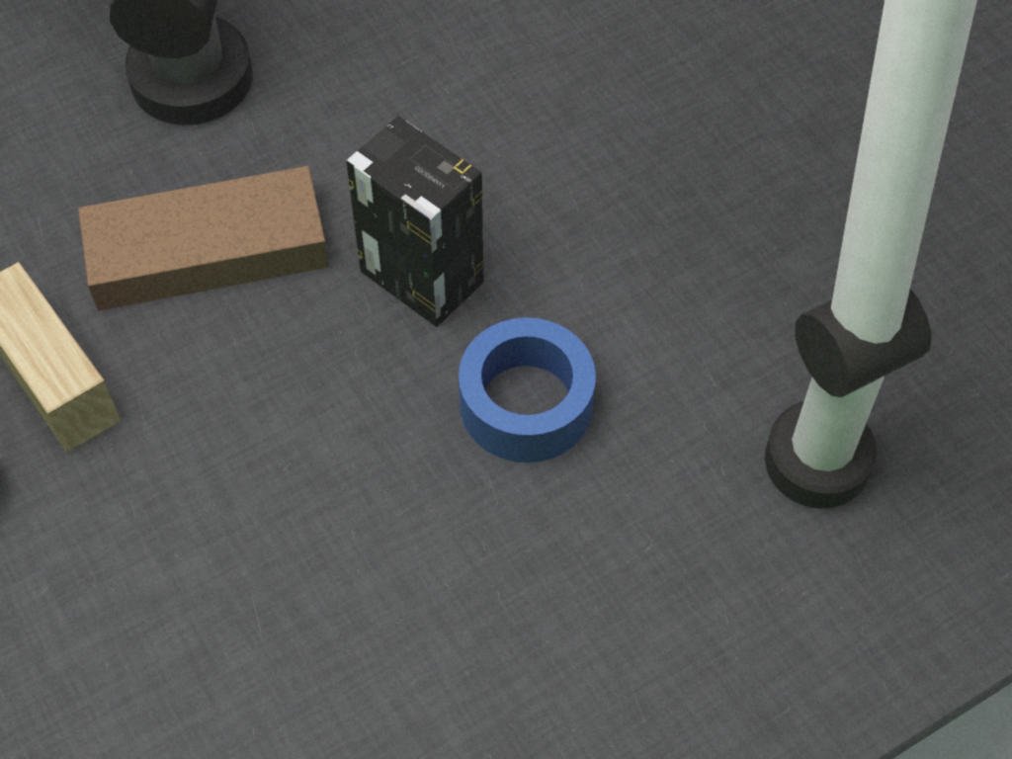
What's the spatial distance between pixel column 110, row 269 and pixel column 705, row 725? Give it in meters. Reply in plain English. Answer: From pixel column 110, row 269 to pixel column 705, row 725 it is 0.63 m.
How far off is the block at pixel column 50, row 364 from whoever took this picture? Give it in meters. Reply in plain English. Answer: The camera is separated from the block at pixel column 50, row 364 by 1.31 m.
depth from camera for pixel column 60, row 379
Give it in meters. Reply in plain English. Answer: Pixel column 60, row 379 sits 1.30 m from the camera.
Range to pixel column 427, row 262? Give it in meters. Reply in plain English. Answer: From the viewpoint of this photo, pixel column 427, row 262 is 1.33 m away.
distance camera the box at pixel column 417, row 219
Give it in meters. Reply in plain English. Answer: In camera coordinates, the box at pixel column 417, row 219 has a depth of 1.29 m.
